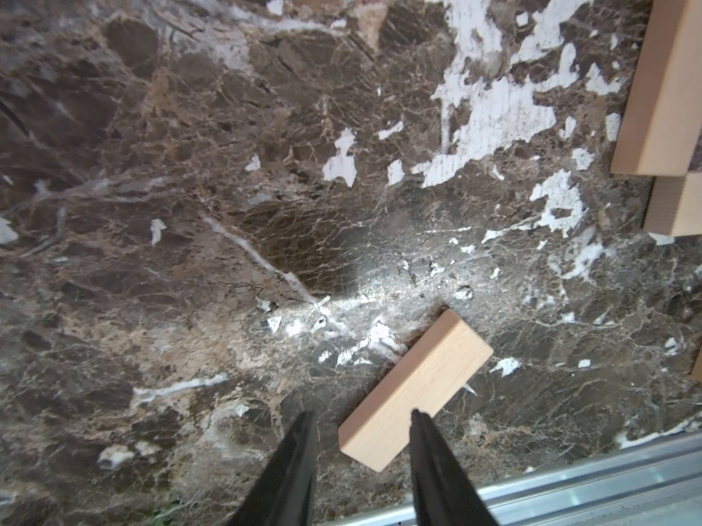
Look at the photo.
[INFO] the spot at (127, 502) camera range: 6 inches.
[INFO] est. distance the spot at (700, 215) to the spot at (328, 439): 9 inches.
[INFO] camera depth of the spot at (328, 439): 7 inches.
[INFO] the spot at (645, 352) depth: 7 inches.
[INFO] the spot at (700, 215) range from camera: 5 inches.
